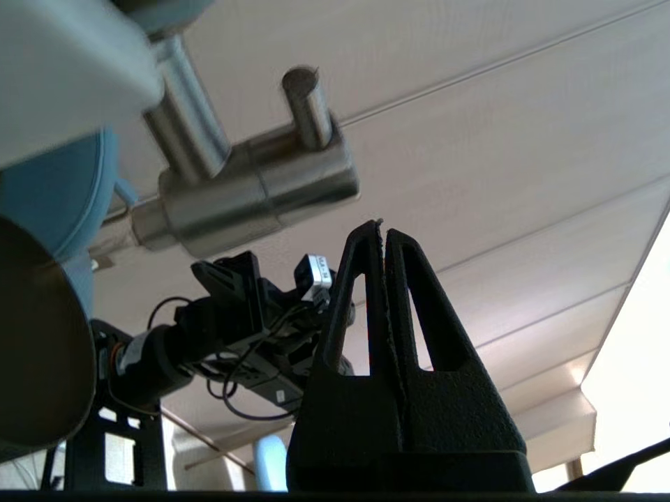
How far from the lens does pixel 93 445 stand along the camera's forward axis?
0.470 meters

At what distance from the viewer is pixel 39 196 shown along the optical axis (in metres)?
0.728

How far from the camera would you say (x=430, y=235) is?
1.382 metres

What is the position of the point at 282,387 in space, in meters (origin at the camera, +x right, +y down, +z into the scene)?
(-0.063, 0.165, 0.549)

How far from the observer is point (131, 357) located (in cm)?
51.1

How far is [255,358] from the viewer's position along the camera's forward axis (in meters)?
0.486

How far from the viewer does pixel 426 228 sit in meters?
1.365

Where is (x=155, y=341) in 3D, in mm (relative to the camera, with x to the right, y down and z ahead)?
(-197, 99, 500)

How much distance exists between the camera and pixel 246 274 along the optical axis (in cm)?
46.0

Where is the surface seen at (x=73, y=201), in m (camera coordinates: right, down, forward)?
(-0.403, -0.076, 0.701)

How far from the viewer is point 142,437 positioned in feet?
1.670

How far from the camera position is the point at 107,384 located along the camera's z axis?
514mm
